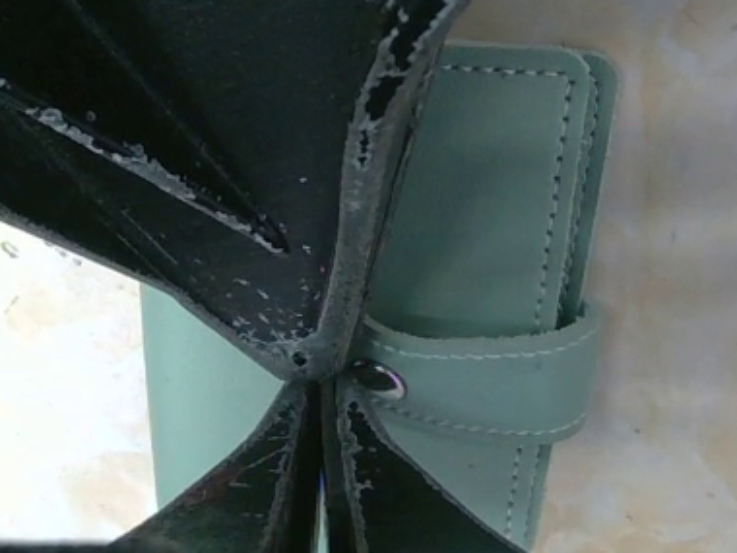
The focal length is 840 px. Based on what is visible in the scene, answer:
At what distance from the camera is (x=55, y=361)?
0.178 meters

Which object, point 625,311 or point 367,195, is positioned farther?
point 625,311

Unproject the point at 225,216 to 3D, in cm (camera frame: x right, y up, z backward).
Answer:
(-1.7, 0.7, -10.0)

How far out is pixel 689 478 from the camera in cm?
16.1

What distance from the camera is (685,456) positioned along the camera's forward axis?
16.0cm

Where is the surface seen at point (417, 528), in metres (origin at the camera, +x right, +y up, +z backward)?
(0.005, -0.024, -0.081)

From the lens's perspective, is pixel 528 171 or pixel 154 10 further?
pixel 528 171

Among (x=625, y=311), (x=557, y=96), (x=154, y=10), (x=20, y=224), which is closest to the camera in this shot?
(x=154, y=10)

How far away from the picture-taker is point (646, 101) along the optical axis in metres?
0.135

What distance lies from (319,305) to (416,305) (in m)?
0.030

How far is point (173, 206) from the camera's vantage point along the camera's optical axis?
10.1 centimetres

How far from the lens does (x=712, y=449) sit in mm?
158

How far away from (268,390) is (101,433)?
56 millimetres

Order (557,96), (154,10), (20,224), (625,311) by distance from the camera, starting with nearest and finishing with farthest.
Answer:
(154,10) < (20,224) < (557,96) < (625,311)

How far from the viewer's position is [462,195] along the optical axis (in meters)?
0.130

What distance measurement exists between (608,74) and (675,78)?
1.1cm

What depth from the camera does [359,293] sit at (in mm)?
111

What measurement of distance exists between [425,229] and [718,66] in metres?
0.052

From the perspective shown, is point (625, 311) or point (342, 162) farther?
point (625, 311)

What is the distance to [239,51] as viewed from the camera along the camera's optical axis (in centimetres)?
7.9

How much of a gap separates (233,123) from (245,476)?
0.130 feet

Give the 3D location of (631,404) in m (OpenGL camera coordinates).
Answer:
(0.049, -0.024, -0.157)

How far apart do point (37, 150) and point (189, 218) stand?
0.019m
